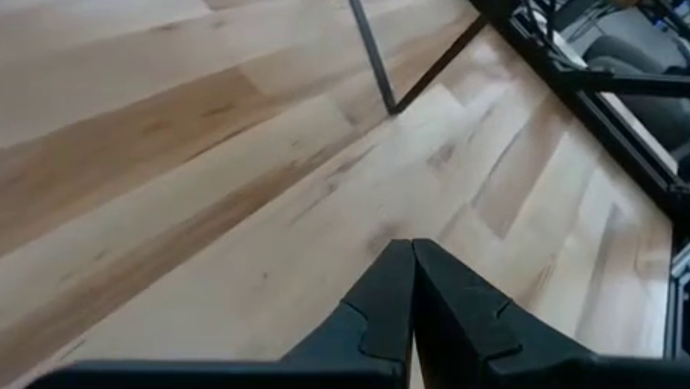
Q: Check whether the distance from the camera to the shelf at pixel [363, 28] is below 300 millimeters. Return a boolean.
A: false
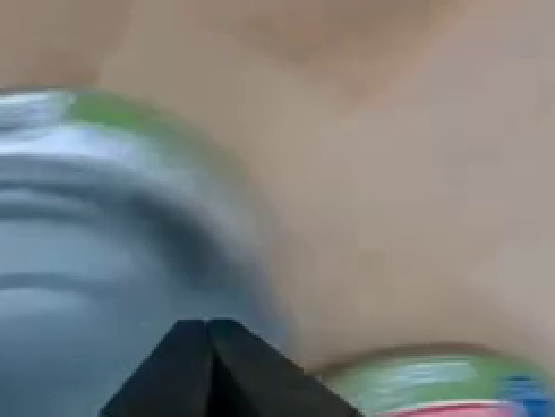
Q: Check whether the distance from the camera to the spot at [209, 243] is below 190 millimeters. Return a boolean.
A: true
